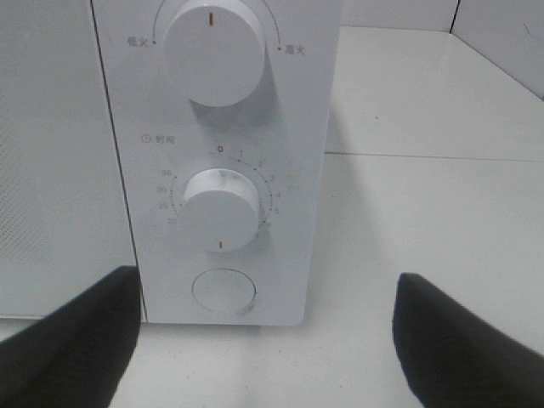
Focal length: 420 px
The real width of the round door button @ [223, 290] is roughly 1.4 inches.
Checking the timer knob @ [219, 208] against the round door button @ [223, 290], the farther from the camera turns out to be the round door button.
